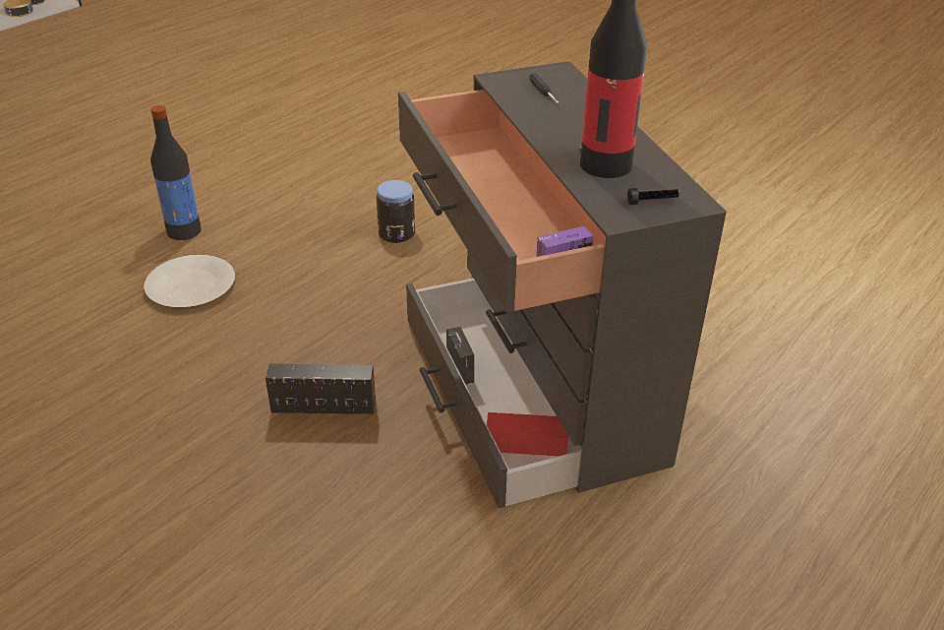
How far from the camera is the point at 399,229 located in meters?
2.11

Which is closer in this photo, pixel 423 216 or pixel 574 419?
pixel 574 419

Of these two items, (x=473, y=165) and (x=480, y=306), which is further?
(x=480, y=306)

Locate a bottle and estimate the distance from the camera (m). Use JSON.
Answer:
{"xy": [173, 181], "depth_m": 2.042}

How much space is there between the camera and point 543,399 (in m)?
1.73

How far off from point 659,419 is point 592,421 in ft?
0.41

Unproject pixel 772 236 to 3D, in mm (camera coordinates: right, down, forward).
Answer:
(679, -177, 2166)

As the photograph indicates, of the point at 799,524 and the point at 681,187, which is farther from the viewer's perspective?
the point at 799,524

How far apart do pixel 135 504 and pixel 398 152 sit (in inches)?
47.95

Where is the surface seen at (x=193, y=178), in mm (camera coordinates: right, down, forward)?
(-682, -333, 2343)

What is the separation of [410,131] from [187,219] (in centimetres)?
75.4

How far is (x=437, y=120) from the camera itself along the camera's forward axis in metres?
1.65

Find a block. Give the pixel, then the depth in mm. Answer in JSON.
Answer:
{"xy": [528, 434], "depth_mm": 1598}

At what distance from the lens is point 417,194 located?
229.5 cm

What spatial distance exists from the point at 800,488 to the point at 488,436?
527 millimetres

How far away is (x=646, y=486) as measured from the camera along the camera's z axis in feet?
5.19

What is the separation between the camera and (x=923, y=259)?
210.1 cm

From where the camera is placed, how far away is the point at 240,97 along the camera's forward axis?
269.1 cm

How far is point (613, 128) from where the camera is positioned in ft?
4.34
